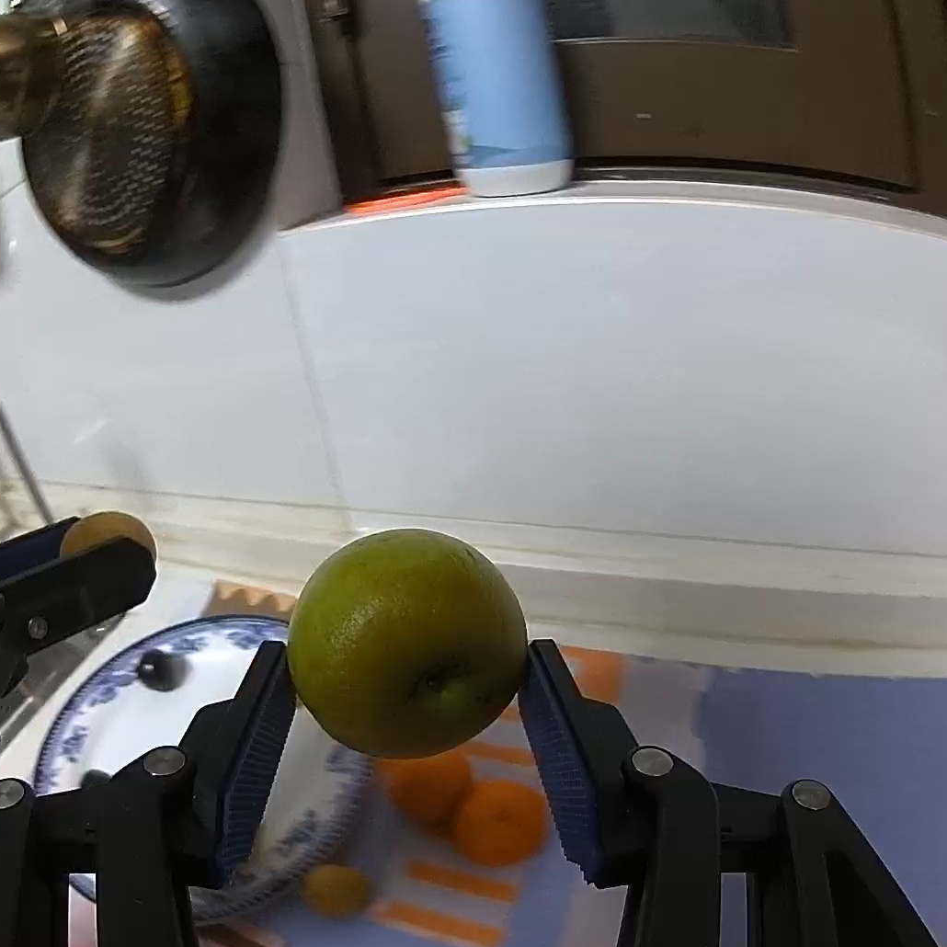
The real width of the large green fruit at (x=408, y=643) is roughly 4.6 centimetres.
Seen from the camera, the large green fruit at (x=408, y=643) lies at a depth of 9.3 centimetres.
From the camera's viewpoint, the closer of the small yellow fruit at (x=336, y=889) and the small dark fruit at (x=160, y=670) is the small yellow fruit.
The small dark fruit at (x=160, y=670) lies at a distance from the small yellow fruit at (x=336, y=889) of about 19.1 centimetres.
